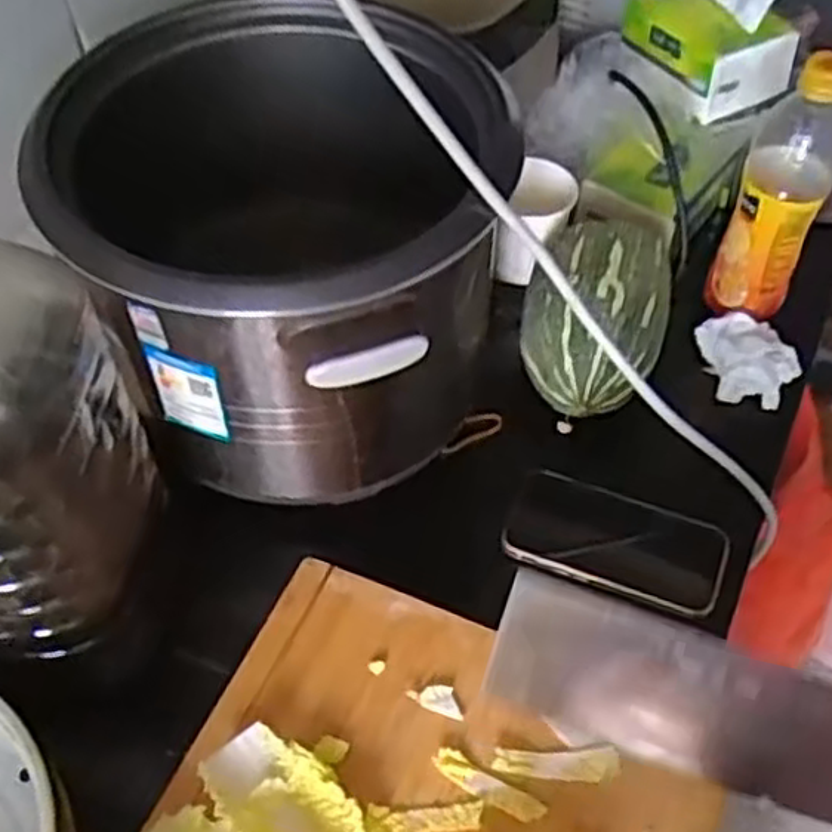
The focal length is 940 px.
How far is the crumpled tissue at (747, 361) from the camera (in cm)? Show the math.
Edges: (701, 358), (798, 359)
True size: about 7.5 cm
Apparent size = sqrt((798 - 701)^2 + (359 - 358)^2) = 97 px
Depth = focal length * true size / apparent size = 940 * 7.5 / 97 = 72.7 cm
